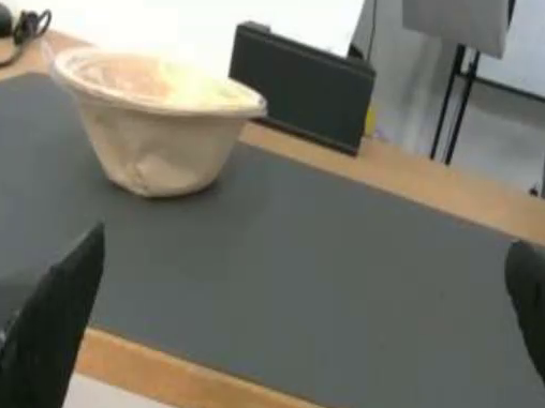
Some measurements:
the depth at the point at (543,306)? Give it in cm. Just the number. 11.2
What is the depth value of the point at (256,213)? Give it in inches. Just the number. 18.3
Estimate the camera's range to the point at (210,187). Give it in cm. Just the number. 48.7
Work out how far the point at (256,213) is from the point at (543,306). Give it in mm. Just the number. 361
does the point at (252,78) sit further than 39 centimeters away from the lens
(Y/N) Y
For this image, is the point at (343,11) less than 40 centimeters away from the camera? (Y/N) N
